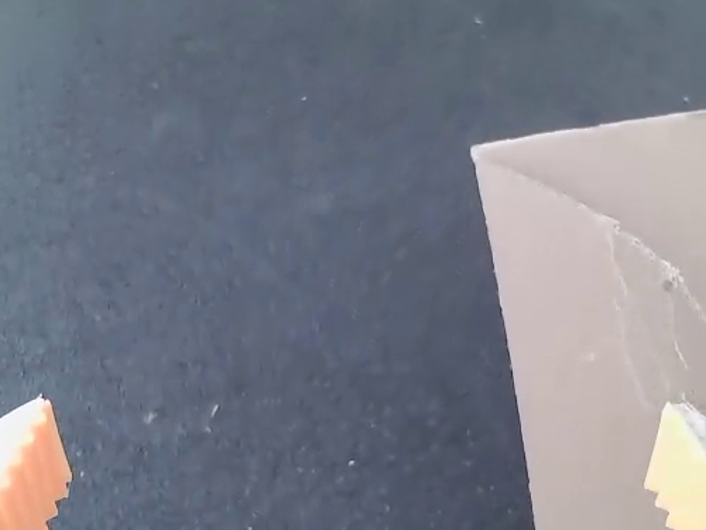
farther of the spot at pixel (252, 34) and the spot at pixel (23, 245): spot at pixel (252, 34)
distance the spot at pixel (92, 74) to the spot at pixel (365, 359) (cm): 20
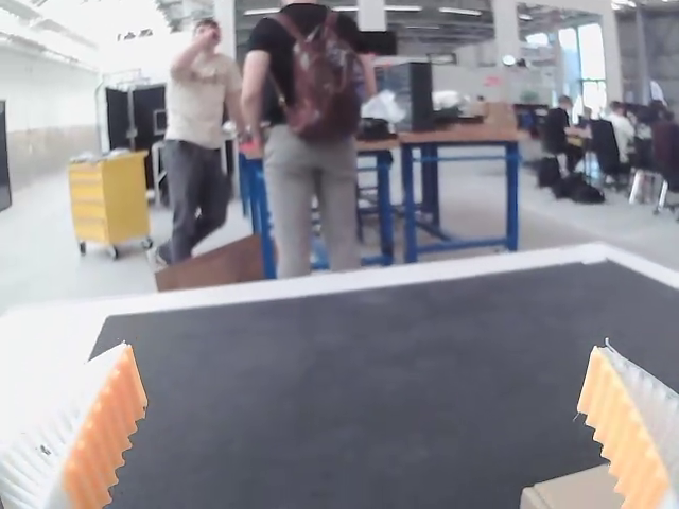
farther of the spot at pixel (143, 211) and the spot at pixel (301, 459): spot at pixel (143, 211)
distance the spot at pixel (301, 459) to the spot at pixel (143, 211) (cm): 511
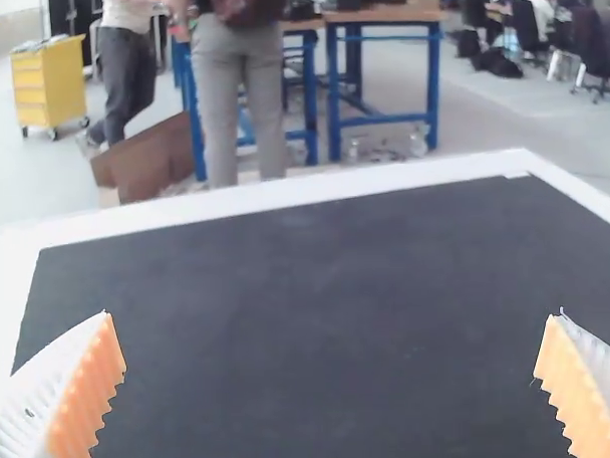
farther of the spot at pixel (391, 65) and the spot at pixel (450, 48): spot at pixel (450, 48)
distance the spot at pixel (391, 65) to the spot at pixel (81, 255) (cm): 582
